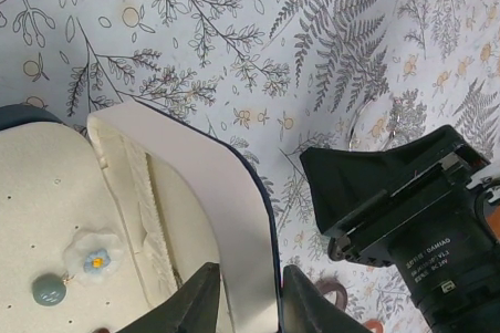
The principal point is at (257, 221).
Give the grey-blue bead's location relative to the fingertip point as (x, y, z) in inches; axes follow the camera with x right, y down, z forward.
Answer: (-3.7, 0.5, 2.1)
